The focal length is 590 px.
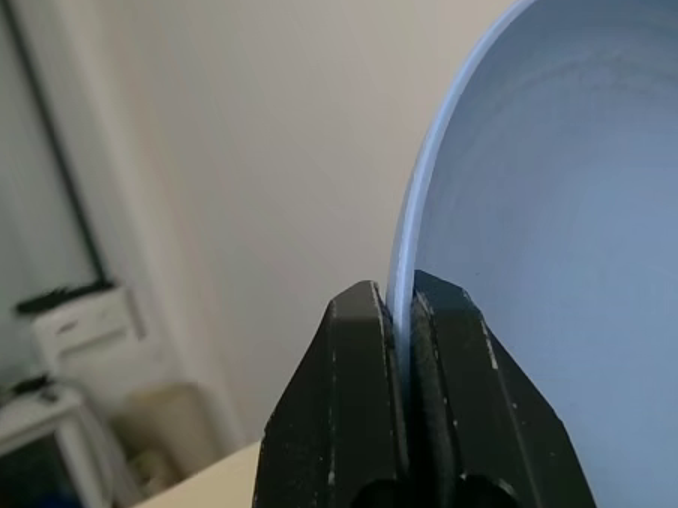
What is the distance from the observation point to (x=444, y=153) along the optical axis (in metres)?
0.113

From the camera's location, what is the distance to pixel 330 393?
0.066 m

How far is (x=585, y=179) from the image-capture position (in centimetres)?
13.8

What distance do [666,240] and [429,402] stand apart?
107mm

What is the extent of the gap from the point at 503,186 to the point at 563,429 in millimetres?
70

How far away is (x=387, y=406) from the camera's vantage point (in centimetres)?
6.5

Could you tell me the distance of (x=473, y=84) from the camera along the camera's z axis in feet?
0.372

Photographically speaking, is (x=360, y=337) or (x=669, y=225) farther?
(x=669, y=225)

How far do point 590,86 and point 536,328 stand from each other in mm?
59

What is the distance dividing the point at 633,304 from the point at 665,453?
0.114ft

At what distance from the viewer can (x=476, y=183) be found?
0.122 m

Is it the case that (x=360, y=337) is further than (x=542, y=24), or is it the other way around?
(x=542, y=24)

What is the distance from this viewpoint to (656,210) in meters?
0.147

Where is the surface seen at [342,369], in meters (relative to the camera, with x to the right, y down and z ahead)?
(0.000, 0.013, 0.069)

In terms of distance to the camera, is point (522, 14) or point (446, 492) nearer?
point (446, 492)

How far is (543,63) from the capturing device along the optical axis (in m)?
0.128

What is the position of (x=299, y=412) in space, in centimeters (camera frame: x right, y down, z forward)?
(-0.4, 1.8, 6.6)

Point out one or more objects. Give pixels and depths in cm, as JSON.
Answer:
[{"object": "blue plate", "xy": [611, 203], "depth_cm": 14.1}]
